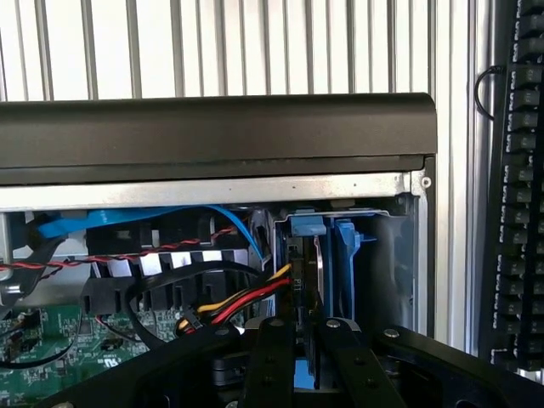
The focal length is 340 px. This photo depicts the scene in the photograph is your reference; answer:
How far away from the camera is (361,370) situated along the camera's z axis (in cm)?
7.8

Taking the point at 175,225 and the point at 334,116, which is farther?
the point at 175,225

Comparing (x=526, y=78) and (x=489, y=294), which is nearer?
(x=526, y=78)

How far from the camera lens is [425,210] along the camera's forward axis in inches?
6.04

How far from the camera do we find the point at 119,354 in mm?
300

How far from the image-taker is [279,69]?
31.2 centimetres

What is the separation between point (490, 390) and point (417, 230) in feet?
0.29

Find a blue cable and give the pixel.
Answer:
[127, 219]

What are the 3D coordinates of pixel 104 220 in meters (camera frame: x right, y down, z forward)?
(-0.076, 0.006, 0.152)

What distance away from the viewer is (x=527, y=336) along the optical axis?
1.024ft

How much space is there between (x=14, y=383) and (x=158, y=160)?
0.30 metres

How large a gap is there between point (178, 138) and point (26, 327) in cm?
26.4

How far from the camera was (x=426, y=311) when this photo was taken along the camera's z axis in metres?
0.16

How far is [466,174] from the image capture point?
1.083 ft

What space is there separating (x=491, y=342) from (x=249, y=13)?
39.1cm

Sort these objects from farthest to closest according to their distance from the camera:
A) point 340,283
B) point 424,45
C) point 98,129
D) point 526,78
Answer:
point 424,45 → point 526,78 → point 340,283 → point 98,129

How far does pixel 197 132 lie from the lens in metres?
0.14

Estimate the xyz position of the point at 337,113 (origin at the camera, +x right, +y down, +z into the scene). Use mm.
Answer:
(29, -41, 147)

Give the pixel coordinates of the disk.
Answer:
(330,263)
